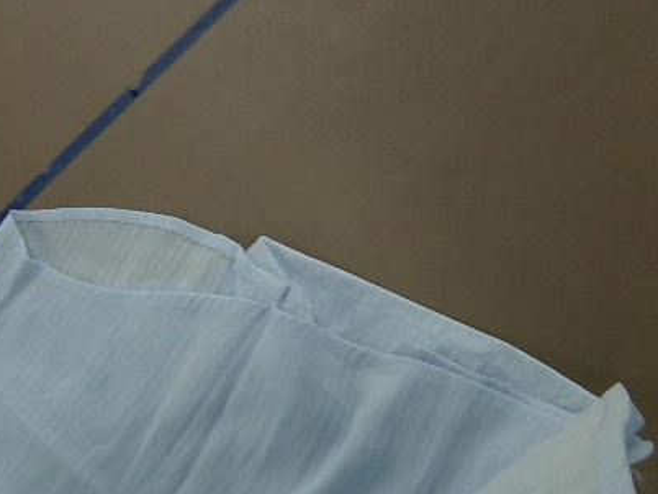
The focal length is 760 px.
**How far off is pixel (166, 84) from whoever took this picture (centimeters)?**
About 45.7 cm.

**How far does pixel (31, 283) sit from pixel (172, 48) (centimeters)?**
About 16.4 cm.

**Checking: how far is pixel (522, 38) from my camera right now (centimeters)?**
About 41.8 cm.

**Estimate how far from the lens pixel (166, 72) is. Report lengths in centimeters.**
About 45.9 cm.

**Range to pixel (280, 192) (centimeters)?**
About 42.1 cm.

